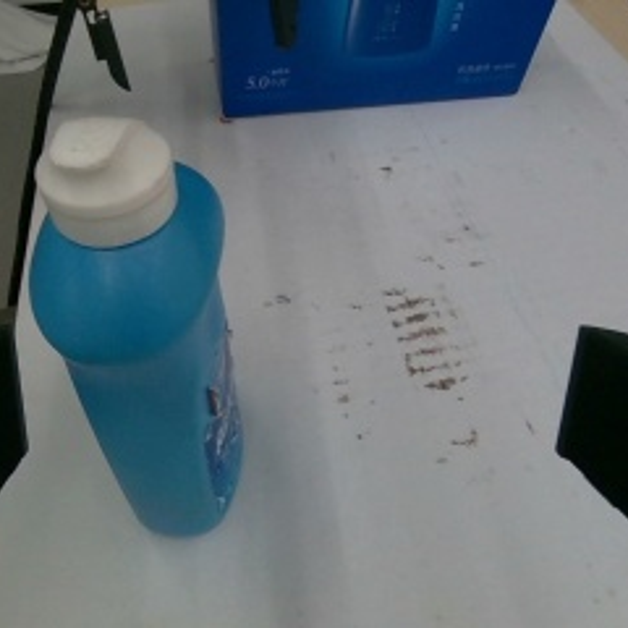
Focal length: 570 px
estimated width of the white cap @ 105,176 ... 3.1 cm.
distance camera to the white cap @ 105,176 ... 12.5 cm.
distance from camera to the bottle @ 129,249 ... 14.0 cm.
